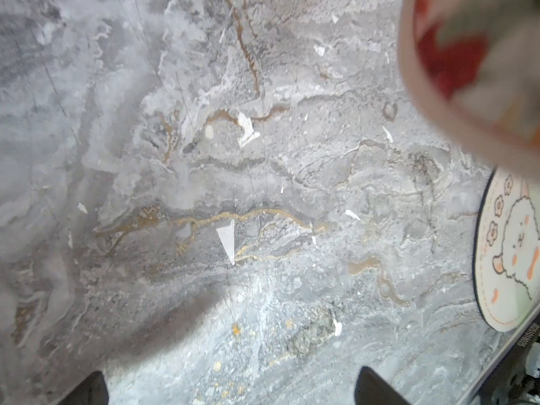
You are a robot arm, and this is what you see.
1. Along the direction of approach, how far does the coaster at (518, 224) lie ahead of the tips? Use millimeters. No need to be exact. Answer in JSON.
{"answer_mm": 176}
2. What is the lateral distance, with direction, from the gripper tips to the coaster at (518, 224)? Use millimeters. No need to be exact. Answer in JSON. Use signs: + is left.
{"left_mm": -281}
